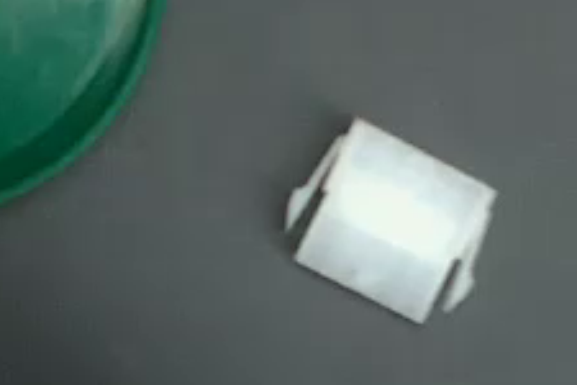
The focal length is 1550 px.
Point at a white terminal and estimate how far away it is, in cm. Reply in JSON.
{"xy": [401, 219], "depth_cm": 24.4}
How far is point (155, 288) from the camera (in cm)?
25.4
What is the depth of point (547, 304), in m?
0.26
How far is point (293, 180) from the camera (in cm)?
25.2
